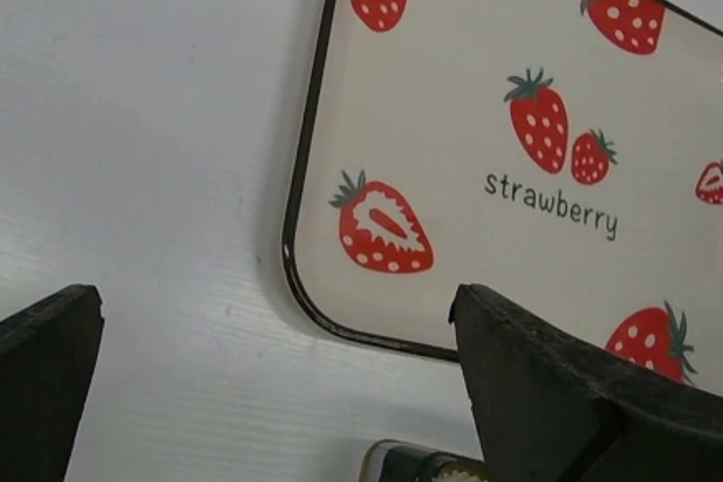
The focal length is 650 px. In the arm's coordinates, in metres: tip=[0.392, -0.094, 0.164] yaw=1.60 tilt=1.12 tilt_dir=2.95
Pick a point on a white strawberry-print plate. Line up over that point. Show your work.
White strawberry-print plate: pixel (513, 68)
Going straight down, the gripper lands at: (145, 320)
Gap right in the image: about 0.208 m
Gap up in the image: about 0.151 m
Image right, in the arm's axes = (cos(yaw), sin(yaw)) = (cos(1.60), sin(1.60)) = (-0.029, 1.000)
Image up, in the arm's axes = (-sin(yaw), cos(yaw)) = (-1.000, -0.029)
Move = gap right * image right + gap up * image up = 0.208 * (-0.029, 1.000) + 0.151 * (-1.000, -0.029) = (-0.157, 0.204) m
Target = tip + move = (0.392, -0.094) + (-0.157, 0.204) = (0.235, 0.110) m
Distance to move = sqrt((-0.157)^2 + 0.204^2) = 0.257 m
Already lined up (within 0.02 m)? 0.257 >= 0.02, so no
